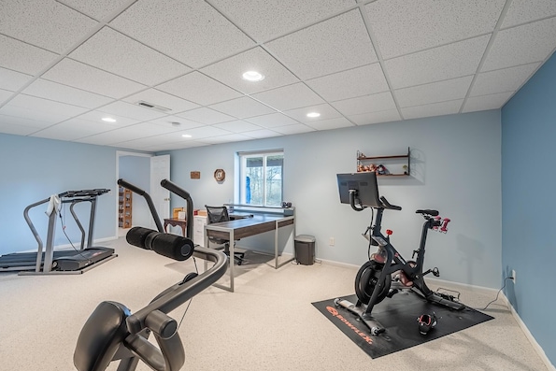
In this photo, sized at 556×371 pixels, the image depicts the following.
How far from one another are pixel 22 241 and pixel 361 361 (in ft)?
20.2

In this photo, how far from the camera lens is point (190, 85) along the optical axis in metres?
2.26

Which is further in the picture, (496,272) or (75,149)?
(75,149)

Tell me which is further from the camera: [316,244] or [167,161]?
[167,161]

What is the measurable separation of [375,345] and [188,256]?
76.8 inches

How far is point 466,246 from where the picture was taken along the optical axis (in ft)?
10.5

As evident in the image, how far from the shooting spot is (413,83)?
227cm

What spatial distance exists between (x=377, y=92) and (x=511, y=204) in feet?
6.25

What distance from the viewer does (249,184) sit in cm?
546

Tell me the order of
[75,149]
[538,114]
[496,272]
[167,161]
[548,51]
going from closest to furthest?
[548,51]
[538,114]
[496,272]
[75,149]
[167,161]

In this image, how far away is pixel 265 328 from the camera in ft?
7.78

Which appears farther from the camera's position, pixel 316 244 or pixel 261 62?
pixel 316 244

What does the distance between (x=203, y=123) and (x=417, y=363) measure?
12.0 ft

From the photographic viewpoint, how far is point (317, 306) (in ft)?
9.19

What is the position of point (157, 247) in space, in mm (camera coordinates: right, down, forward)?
(-501, 255, 1022)

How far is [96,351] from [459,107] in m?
3.83

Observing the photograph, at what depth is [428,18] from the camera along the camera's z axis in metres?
1.36

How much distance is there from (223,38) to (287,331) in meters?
2.46

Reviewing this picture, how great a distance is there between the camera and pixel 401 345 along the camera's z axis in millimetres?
2124

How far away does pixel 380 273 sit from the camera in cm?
261

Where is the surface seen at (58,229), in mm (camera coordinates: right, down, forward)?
(-4633, 919, 5158)

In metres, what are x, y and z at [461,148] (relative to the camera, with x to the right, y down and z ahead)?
(2.40, -0.49, 3.25)

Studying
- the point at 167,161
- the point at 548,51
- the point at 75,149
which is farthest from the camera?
the point at 167,161
